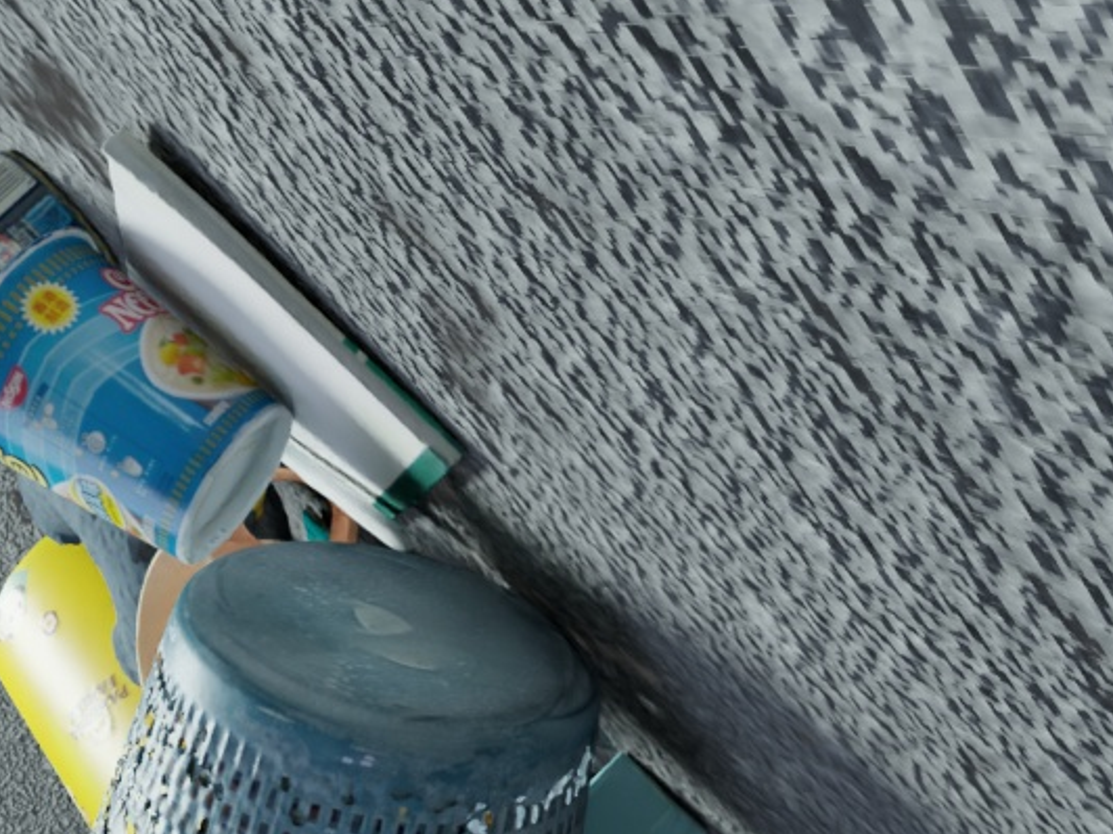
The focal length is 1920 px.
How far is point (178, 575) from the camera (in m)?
0.782
